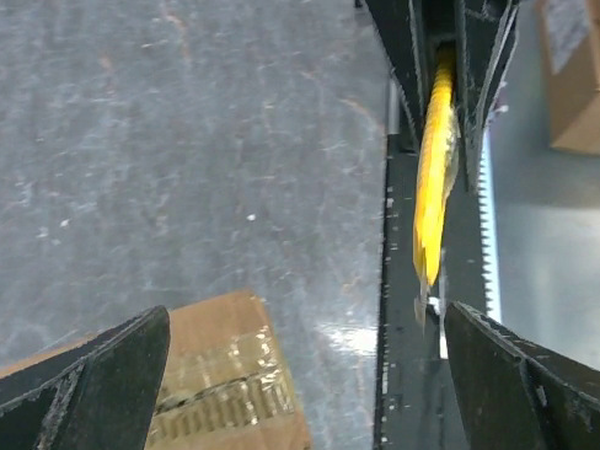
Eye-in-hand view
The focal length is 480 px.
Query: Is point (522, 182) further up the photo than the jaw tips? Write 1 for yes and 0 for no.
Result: 1.
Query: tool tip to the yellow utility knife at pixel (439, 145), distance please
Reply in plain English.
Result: The fingertips are 8.1 centimetres from the yellow utility knife at pixel (439, 145).
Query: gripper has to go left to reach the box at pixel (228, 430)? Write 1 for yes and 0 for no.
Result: 1
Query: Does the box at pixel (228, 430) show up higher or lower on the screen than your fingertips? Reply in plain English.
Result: The box at pixel (228, 430) is lower in the frame.
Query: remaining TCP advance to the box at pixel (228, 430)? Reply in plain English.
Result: That'd be 1.1 centimetres.
